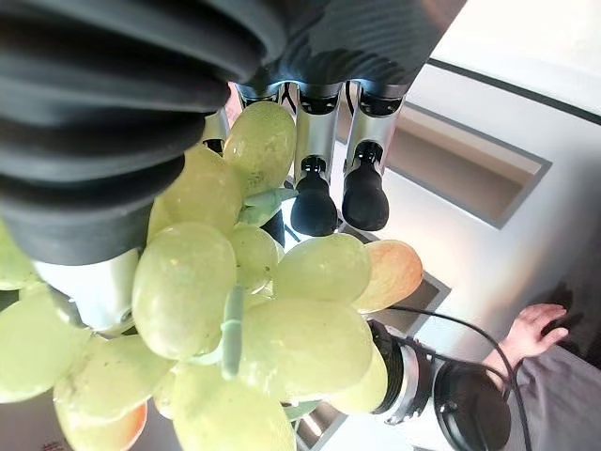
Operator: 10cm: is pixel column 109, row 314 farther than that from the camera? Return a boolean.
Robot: False
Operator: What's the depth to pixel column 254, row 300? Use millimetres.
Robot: Roughly 79mm
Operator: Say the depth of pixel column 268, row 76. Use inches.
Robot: Roughly 3.0in
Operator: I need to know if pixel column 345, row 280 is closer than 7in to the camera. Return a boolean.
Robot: True
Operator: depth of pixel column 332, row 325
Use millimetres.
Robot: Roughly 70mm
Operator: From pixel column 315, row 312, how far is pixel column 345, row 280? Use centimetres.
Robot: Roughly 1.4cm
